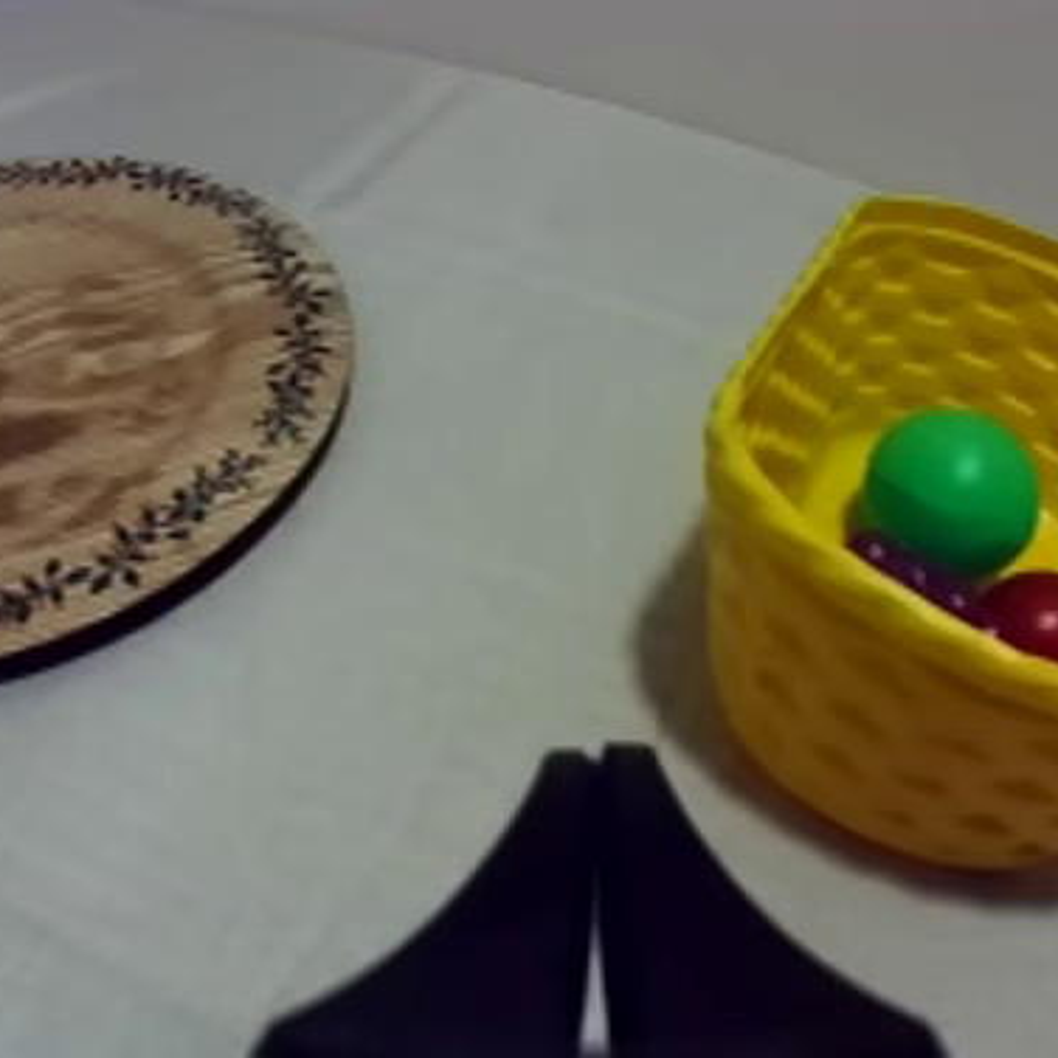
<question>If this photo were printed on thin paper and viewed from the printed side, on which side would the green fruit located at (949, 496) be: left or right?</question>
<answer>Right.</answer>
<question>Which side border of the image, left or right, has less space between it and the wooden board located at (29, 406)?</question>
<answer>Left.</answer>
